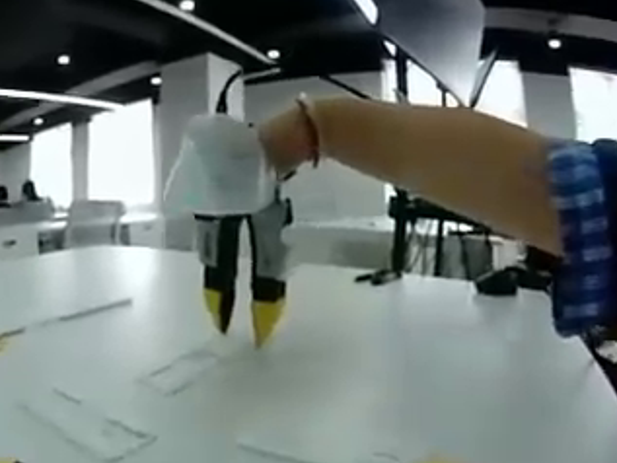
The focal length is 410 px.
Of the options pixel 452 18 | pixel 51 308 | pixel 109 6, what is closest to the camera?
pixel 51 308

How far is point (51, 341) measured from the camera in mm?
383

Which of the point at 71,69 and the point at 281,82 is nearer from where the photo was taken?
the point at 71,69

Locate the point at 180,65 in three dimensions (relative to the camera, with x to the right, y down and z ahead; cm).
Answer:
(-138.4, -201.3, 443.3)

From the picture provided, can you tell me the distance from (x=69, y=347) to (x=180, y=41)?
179.47 inches

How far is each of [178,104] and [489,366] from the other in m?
4.64

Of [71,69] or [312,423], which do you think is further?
[71,69]

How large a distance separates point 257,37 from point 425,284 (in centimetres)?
424.9

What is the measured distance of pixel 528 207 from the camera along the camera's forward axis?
0.28 metres

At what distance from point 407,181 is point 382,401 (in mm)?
174

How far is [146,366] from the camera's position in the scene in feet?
1.10

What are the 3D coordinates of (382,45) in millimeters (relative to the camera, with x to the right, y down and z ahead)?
(983, -2241, 4587)

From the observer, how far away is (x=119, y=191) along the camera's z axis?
17.751 feet

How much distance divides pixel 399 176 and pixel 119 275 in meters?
0.65

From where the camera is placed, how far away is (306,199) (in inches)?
186.64

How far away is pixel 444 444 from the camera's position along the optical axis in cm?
23.1

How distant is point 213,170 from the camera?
29.0 centimetres

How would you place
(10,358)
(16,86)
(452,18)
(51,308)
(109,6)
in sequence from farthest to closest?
1. (16,86)
2. (109,6)
3. (452,18)
4. (51,308)
5. (10,358)

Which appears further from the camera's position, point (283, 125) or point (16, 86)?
point (16, 86)

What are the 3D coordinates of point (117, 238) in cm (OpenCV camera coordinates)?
(-143.0, 2.1, 289.0)

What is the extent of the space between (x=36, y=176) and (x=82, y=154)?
0.81 meters

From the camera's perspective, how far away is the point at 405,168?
0.33 meters

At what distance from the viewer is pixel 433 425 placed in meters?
0.26
